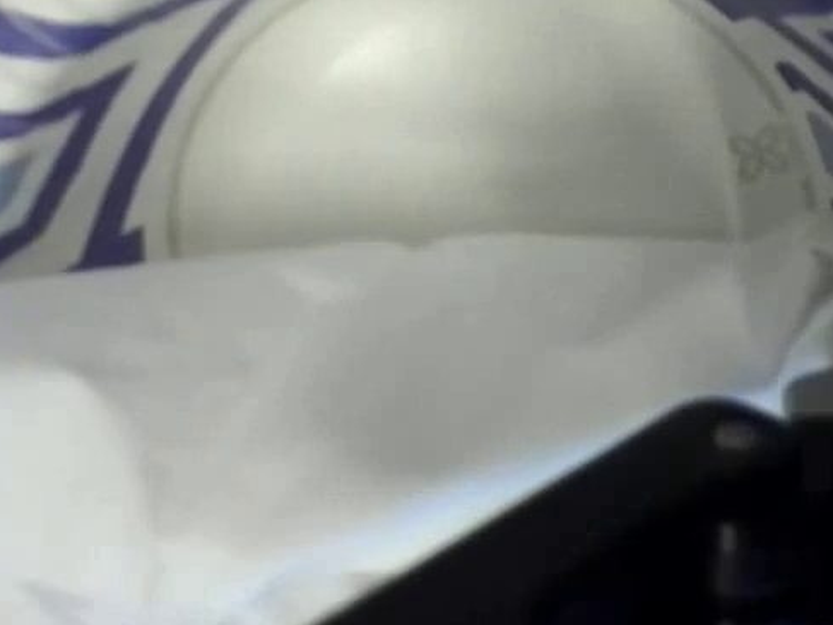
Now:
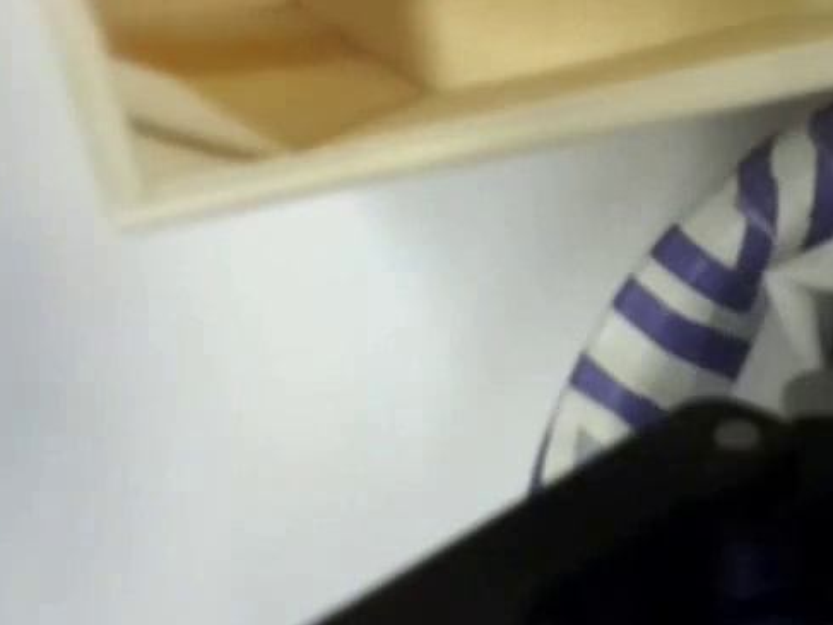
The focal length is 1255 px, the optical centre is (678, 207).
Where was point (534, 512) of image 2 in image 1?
on the gripper
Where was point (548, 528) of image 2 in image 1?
on the gripper
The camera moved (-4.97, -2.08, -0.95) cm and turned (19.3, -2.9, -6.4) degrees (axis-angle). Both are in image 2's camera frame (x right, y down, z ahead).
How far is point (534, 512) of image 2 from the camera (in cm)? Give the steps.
In image 1: it moves with the camera, so can't triangulate
Estimated depth ≈ 10.8 cm
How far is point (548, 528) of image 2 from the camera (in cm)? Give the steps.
In image 1: it moves with the camera, so can't triangulate
Estimated depth ≈ 10.6 cm
